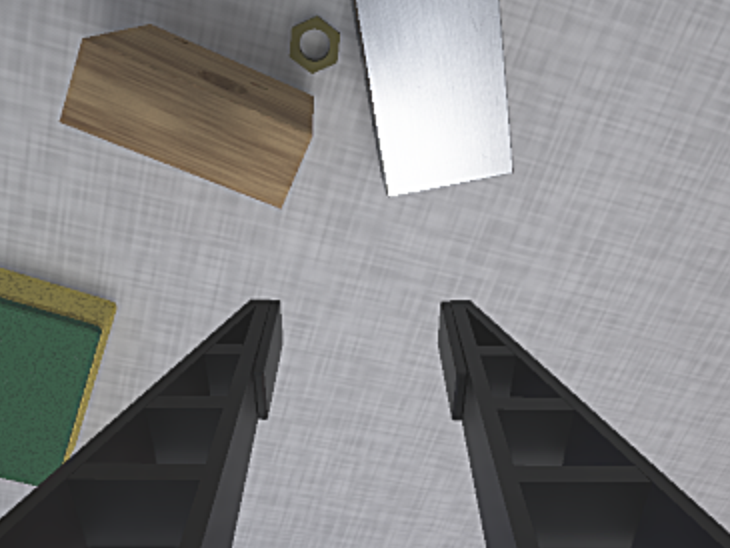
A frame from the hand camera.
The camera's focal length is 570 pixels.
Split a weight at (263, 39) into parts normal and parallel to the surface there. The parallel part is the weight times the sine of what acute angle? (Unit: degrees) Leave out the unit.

0

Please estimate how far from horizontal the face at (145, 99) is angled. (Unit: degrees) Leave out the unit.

0

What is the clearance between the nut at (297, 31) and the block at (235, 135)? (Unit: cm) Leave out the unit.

0.9

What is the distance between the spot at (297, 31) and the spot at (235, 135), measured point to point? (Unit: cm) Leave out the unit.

6.8

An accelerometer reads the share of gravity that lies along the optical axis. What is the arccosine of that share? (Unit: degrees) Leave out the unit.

28

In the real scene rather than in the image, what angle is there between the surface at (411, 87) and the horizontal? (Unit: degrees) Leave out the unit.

0

